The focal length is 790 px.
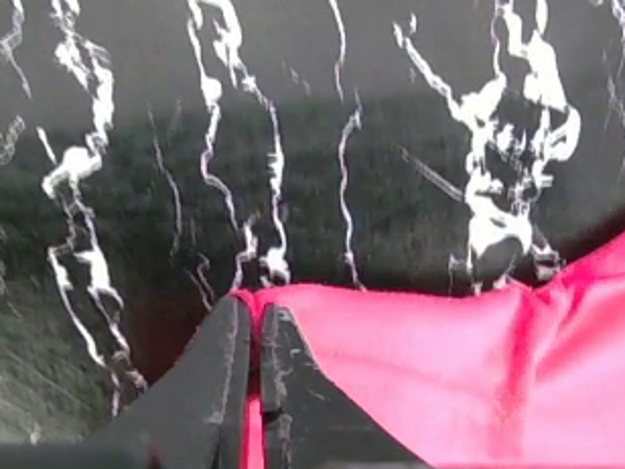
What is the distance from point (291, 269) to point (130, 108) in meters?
0.084

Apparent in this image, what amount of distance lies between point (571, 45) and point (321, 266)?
14.6 centimetres

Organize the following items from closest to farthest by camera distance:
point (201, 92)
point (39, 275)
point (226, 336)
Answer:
point (226, 336), point (39, 275), point (201, 92)

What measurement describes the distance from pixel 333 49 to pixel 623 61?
0.131 metres

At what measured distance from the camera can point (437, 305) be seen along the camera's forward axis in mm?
303

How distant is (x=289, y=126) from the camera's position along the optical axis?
0.992 feet

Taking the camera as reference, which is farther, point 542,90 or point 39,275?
point 542,90

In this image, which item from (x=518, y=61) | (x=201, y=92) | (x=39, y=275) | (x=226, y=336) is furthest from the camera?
(x=518, y=61)

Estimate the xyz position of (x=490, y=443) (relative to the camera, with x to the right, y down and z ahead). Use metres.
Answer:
(0.065, 0.078, 0.298)

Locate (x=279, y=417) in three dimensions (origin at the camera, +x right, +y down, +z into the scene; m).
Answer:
(-0.004, 0.022, 0.094)

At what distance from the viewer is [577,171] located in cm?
33.6

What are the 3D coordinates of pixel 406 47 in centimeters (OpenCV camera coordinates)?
(3.7, -7.5, 31.9)

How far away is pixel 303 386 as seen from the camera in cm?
10.3

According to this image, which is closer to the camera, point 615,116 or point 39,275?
point 39,275

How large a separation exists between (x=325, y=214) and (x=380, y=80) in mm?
59

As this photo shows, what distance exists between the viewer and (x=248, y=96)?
0.299 meters

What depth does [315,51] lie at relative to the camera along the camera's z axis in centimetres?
30.8

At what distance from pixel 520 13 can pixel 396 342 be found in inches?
5.89

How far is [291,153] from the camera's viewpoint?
30.2 cm

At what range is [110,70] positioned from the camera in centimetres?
28.5

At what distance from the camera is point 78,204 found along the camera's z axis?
0.912 ft

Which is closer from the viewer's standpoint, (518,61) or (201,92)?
(201,92)
